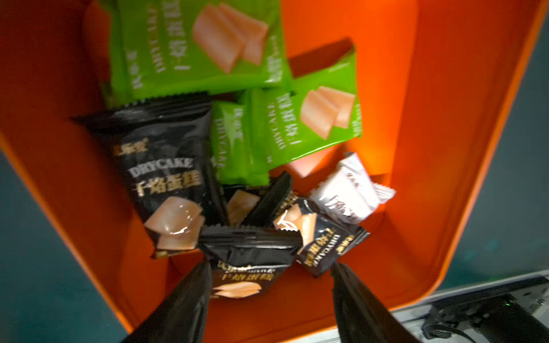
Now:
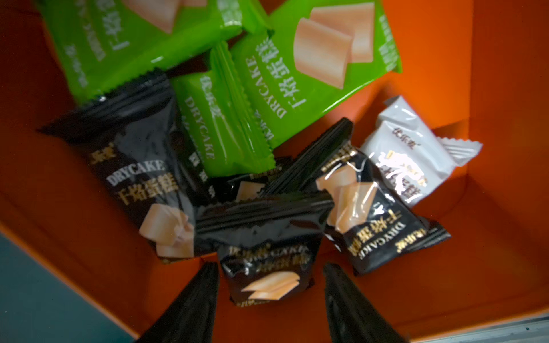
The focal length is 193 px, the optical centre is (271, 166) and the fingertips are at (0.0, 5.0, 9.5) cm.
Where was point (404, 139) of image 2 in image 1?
[352, 181]
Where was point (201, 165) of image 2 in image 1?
[216, 168]
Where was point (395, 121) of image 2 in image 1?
[349, 168]
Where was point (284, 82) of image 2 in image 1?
[290, 125]
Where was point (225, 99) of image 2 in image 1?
[246, 126]
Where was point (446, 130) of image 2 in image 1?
[377, 178]
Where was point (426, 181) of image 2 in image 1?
[362, 211]
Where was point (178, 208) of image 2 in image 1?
[194, 202]
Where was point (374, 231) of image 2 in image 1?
[320, 245]
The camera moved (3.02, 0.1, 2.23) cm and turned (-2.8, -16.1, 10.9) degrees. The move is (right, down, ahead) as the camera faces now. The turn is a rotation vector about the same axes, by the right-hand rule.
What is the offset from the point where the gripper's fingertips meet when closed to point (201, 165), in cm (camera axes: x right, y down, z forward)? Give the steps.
In image 1: (216, 168)
Lens distortion: small
Without the rotation = (216, 168) rotated by (2.8, 16.1, -10.9) degrees = (272, 164)
Shift in x = 272 - 201 = 71 px
Pixels from centre = 272 - 271 = 1 px
Depth = (focal length × move right - pixels from centre × move ahead) / shift = (193 × 3.02 - 1 × 2.23) / 71 = (582.86 - 2.23) / 71 = 580.63 / 71 = 8.2 cm
Right of the camera = (x - centre x) × depth / focal length = (201 - 271) × 8.2 / 193 = -3.0 cm
Down from the camera = (y - centre y) × depth / focal length = (165 - 166) × 8.2 / 193 = 0.0 cm
Offset = (right, down, depth) - fingertips = (-3.0, 0.0, 8.2) - (0.0, 5.0, 9.5) = (-3.0, -5.0, -1.3) cm
Between the fingers? no
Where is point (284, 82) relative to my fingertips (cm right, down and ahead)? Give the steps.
In image 1: (290, 125)
Lens distortion: small
Without the rotation = (290, 125) rotated by (2.8, 16.1, -10.9) degrees = (338, 103)
Shift in x = 338 - 284 = 54 px
Pixels from centre = 338 - 271 = 67 px
Depth = (focal length × move right - pixels from centre × move ahead) / shift = (193 × 3.02 - 67 × 2.23) / 54 = (582.86 - 149.41) / 54 = 433.45 / 54 = 8.0 cm
Right of the camera ≈ 0.5 cm
Down from the camera ≈ -3.3 cm
Offset = (right, down, depth) - fingertips = (0.5, -3.3, 8.0) - (0.0, 5.0, 9.5) = (0.5, -8.3, -1.5) cm
Between the fingers? no
